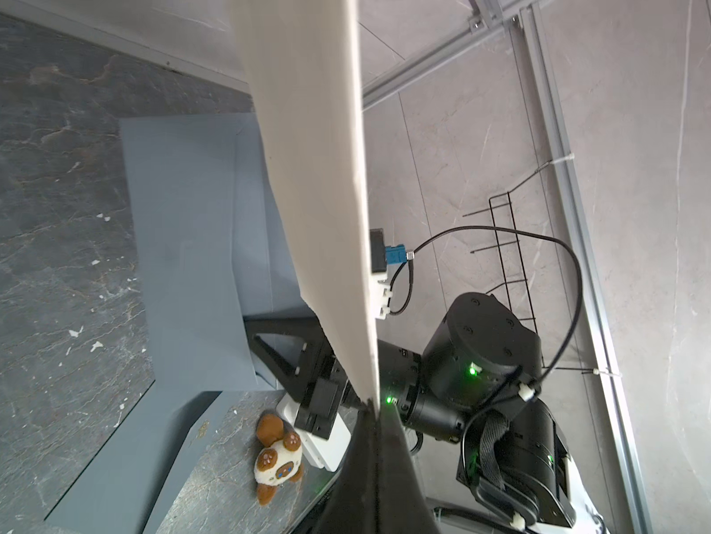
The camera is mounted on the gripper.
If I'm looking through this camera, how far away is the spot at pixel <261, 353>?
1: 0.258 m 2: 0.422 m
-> 1: 0.258 m
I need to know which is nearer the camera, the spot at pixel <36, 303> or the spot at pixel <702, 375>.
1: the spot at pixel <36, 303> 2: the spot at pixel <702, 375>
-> 1: the spot at pixel <36, 303>
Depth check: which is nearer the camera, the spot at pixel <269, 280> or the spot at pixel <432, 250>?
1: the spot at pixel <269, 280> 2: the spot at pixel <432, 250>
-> 1: the spot at pixel <269, 280>
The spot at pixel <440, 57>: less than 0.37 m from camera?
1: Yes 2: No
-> 2: No
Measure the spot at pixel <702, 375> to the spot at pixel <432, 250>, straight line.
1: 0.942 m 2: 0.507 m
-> 2: 0.507 m
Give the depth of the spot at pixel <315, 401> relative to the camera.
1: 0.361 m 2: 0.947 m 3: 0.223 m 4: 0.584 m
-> 3: 0.223 m
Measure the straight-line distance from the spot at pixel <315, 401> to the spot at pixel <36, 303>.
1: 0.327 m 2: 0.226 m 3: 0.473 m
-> 1: 0.327 m
